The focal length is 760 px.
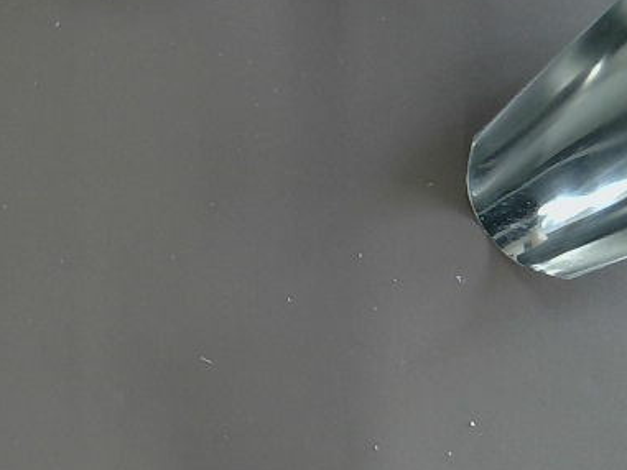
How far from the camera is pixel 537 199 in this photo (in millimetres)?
313

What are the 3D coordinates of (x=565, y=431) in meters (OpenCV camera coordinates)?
(0.106, 0.083, 0.322)

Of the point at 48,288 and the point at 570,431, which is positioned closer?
the point at 570,431

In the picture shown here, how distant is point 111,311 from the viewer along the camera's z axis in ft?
1.15

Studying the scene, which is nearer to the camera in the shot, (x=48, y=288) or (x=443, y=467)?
(x=443, y=467)

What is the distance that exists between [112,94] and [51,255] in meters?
0.08

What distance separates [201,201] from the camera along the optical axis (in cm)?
34.8

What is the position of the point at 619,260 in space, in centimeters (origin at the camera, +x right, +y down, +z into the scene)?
(12.6, 1.1, 31.8)

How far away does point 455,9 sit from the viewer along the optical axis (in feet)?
1.12

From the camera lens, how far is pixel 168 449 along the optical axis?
34.1cm

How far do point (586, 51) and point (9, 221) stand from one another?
265 millimetres

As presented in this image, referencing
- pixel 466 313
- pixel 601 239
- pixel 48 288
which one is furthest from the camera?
pixel 48 288

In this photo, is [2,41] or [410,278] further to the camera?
[2,41]

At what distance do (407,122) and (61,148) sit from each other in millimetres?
161

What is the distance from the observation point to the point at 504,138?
31.9 centimetres

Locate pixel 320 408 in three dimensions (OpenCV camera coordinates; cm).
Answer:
(0.3, 7.7, 33.5)

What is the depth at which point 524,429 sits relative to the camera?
12.76 inches

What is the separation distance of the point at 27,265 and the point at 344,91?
0.17m

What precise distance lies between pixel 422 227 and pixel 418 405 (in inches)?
3.05

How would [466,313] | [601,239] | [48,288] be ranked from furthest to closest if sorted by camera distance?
[48,288] > [466,313] > [601,239]

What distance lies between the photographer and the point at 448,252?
333 mm

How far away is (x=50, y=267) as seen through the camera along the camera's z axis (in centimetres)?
35.4

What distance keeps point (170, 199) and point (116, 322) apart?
0.06 metres
